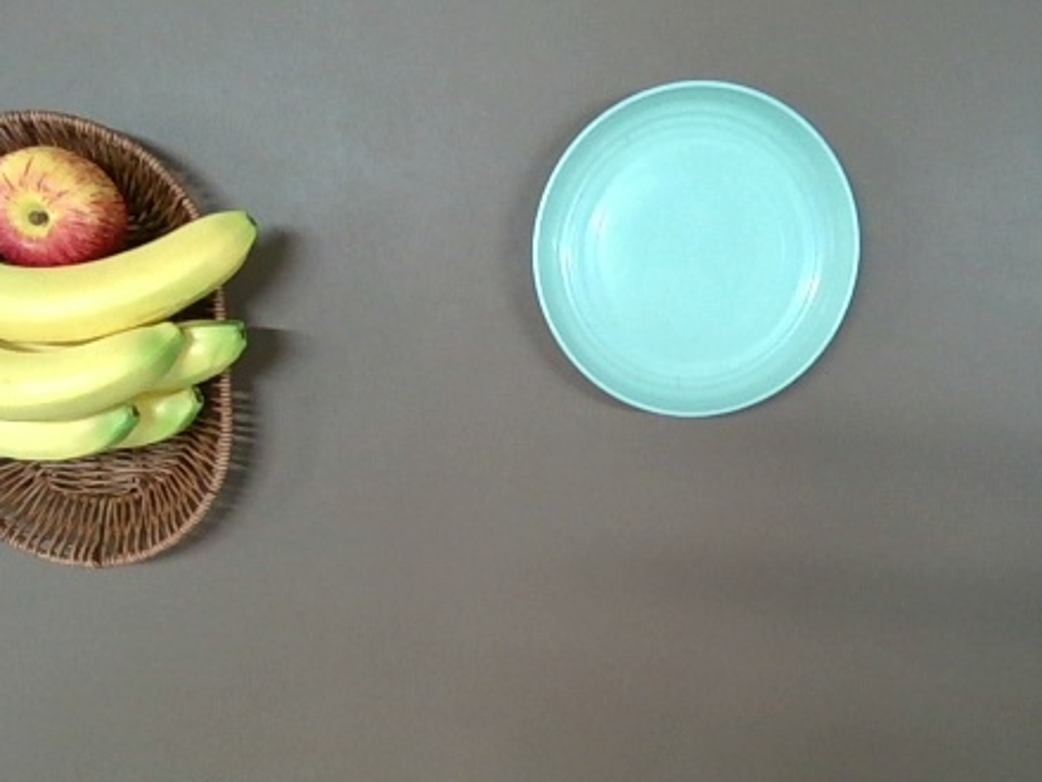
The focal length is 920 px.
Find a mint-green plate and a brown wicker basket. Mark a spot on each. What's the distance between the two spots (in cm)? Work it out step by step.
Mint-green plate: at (699, 247), depth ≈ 57.5 cm
Brown wicker basket: at (74, 515), depth ≈ 60.8 cm
Gap across the image ≈ 44.5 cm
Depth gap = 60.8 - 57.5 = 3.3 cm
Straight-line distance = √(gap across the image² + depth gap²) = √(44.5² + 3.3²) = 44.6 cm
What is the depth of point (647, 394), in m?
0.586
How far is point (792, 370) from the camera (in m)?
0.576
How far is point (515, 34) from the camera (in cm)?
55.0
